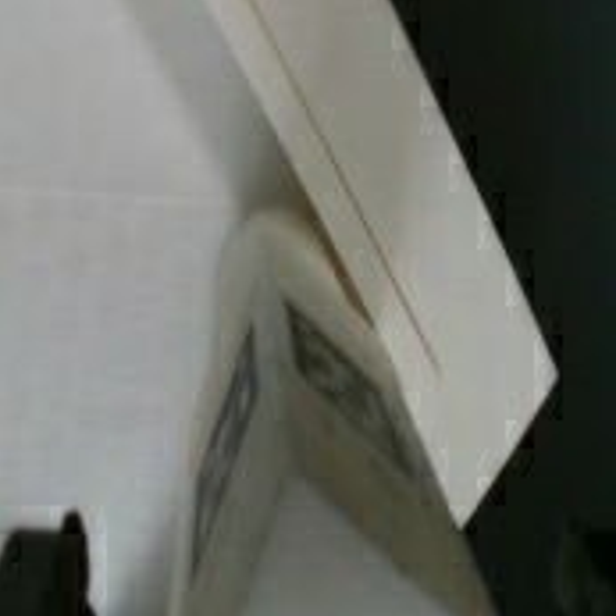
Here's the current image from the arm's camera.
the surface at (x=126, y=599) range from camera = 159 millimetres.
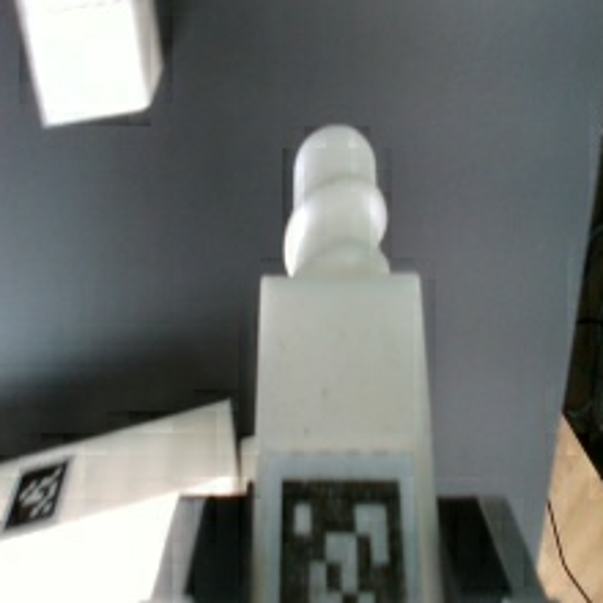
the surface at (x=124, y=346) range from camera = 192 millimetres.
